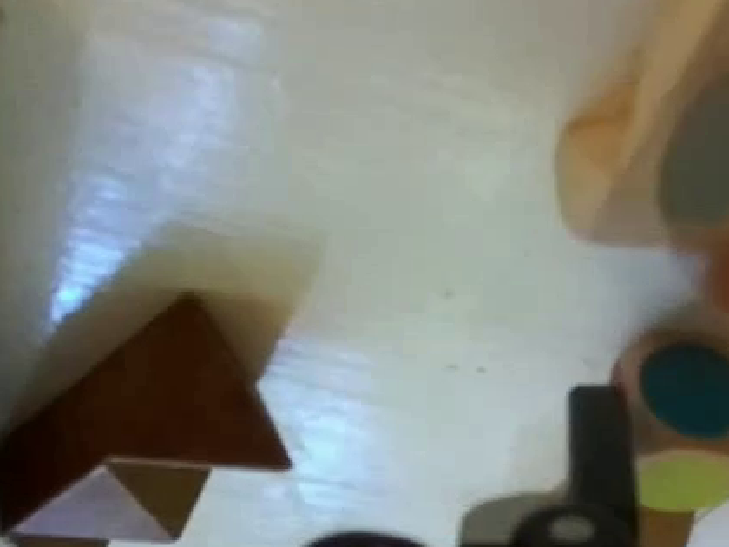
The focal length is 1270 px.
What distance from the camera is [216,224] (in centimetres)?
17.3

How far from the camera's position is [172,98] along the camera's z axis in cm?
15.5

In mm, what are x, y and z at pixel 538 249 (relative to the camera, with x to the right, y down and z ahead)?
(23, -3, 169)

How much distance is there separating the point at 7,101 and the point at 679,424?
0.313 feet

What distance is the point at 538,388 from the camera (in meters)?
0.20

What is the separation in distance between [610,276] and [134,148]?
64 millimetres

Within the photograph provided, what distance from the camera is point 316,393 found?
0.667 feet

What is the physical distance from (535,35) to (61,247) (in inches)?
2.96

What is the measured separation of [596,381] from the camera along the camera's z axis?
19.2cm

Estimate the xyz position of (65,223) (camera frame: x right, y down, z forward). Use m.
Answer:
(-0.039, -0.006, 0.176)

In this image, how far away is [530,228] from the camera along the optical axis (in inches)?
6.54

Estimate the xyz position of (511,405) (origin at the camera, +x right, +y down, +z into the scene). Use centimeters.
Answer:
(2.3, 2.1, 20.0)

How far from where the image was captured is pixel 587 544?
4.69 inches

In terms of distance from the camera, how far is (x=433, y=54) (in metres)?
0.14

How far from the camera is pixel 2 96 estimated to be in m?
0.16

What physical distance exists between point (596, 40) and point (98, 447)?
93 millimetres

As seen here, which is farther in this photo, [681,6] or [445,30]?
[445,30]

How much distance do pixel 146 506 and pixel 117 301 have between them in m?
0.03
